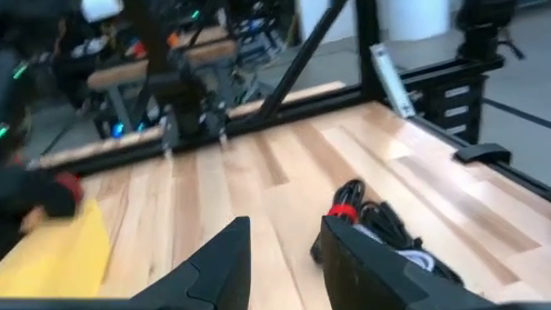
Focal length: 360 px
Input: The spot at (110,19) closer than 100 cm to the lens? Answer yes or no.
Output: No
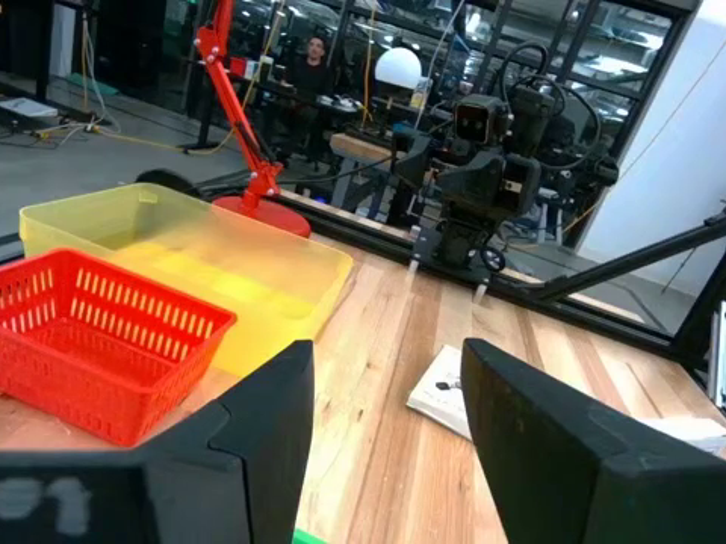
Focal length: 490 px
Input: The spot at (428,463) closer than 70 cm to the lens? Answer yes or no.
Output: Yes
